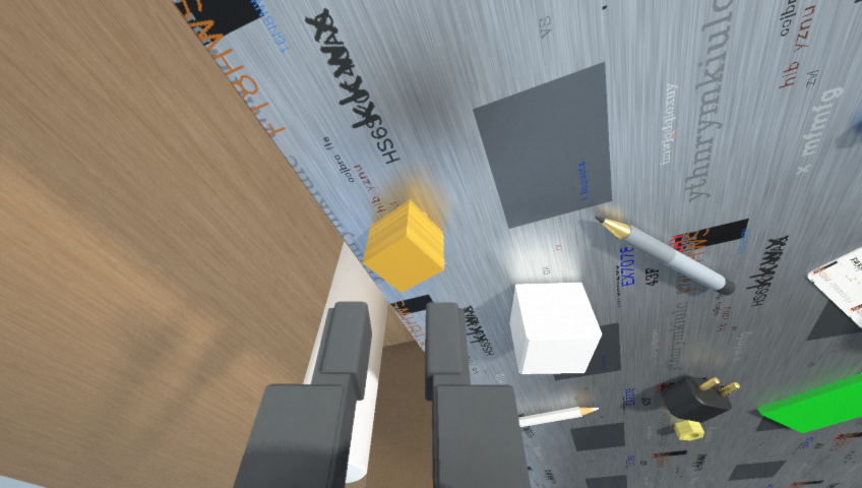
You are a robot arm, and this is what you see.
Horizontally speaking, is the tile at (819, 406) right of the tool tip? Yes.
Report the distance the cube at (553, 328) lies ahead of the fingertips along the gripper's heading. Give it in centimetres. 3.1cm.
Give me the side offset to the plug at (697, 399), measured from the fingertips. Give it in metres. Right: 0.203m.
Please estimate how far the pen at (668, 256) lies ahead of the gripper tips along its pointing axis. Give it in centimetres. 5.4cm.
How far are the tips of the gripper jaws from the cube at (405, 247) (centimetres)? 4.0cm.
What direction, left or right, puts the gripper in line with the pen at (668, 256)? Right.
